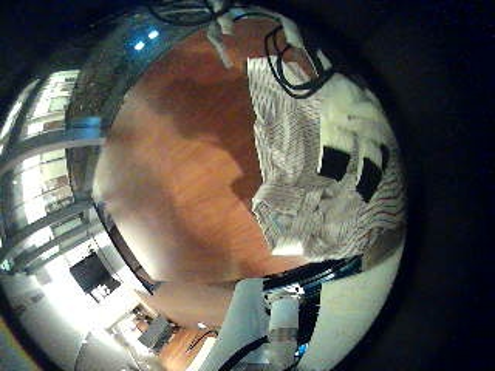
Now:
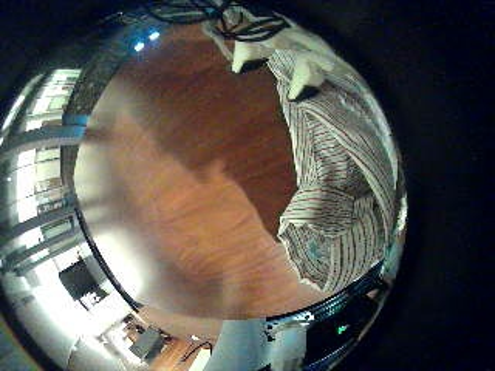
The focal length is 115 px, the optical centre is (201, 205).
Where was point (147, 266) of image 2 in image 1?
[172, 240]
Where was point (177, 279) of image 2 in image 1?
[194, 245]
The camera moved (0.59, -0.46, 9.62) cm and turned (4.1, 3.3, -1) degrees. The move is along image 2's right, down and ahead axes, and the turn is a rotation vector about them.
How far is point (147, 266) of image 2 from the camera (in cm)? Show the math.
Match in image 1: (172, 240)
Lens distortion: too large to triangulate
Depth: about 20.1 cm
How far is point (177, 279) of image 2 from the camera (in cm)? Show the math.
Match in image 1: (194, 245)
Lens distortion: too large to triangulate
Depth: about 17.4 cm
